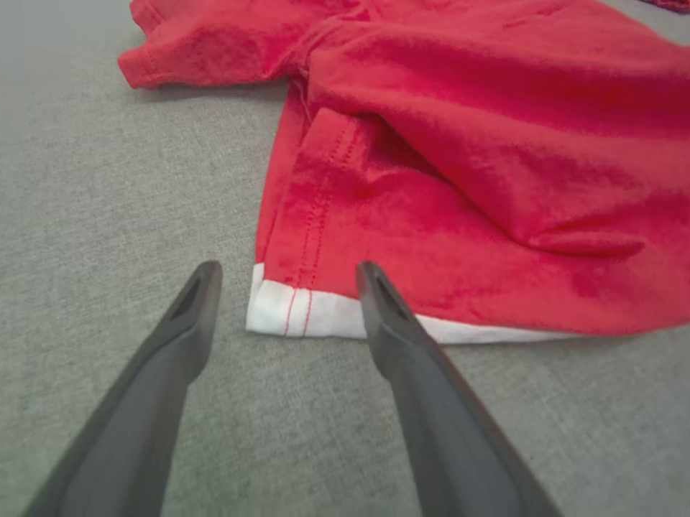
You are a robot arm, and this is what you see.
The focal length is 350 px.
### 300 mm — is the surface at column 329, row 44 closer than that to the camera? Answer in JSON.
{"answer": true}

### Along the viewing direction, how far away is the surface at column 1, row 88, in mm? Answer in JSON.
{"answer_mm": 183}

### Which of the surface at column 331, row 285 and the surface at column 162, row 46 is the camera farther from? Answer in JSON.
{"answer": "surface at column 162, row 46"}

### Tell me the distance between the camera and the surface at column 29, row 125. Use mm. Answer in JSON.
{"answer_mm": 160}

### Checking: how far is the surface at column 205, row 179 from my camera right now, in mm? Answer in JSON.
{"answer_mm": 144}

